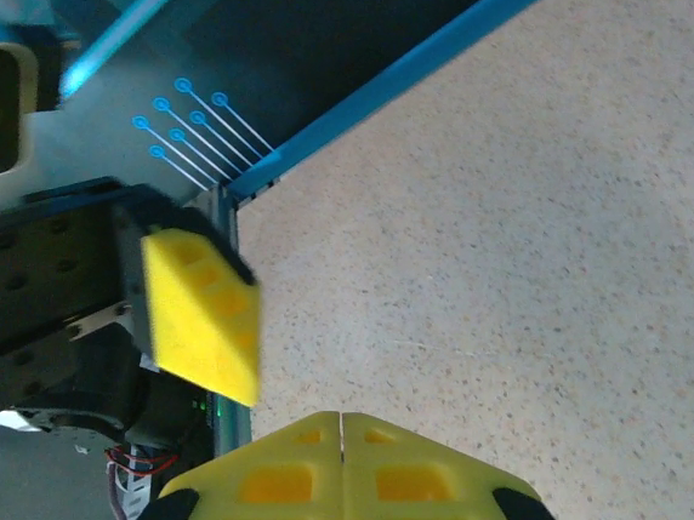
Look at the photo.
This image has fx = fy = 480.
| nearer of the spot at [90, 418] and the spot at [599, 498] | The spot at [599, 498] |
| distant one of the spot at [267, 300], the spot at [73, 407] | The spot at [267, 300] |
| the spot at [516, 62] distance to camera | 43.5 centimetres |
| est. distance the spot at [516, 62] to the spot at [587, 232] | 19.9 centimetres |
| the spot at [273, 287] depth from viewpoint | 47.5 centimetres |
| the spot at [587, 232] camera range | 32.1 centimetres |
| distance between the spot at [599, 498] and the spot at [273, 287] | 32.1 centimetres |
